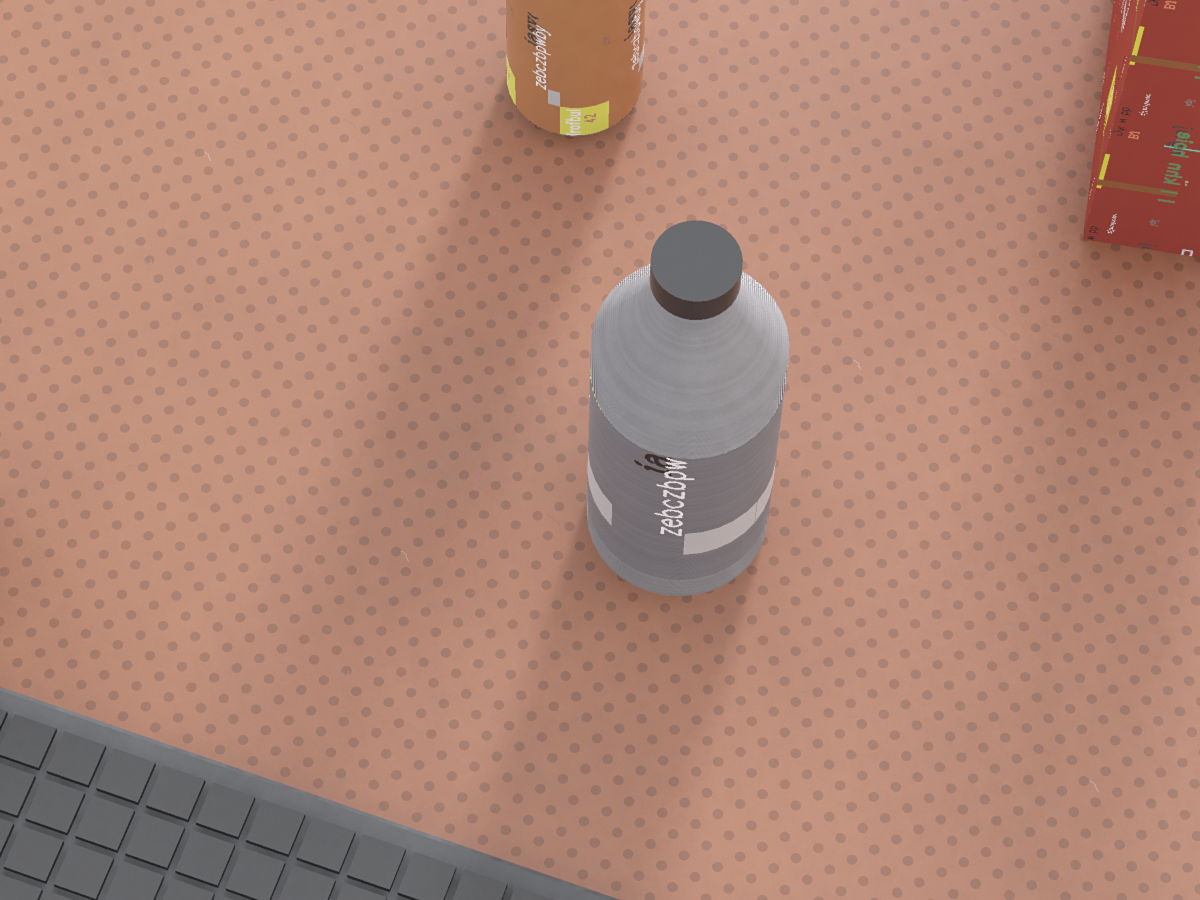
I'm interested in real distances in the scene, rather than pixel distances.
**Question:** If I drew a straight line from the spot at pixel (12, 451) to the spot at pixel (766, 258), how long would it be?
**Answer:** 1.0 ft

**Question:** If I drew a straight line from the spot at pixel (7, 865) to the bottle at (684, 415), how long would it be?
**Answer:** 0.9 ft

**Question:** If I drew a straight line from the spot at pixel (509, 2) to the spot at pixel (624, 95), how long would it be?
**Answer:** 0.2 ft

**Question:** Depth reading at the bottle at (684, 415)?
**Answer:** 4.1 ft

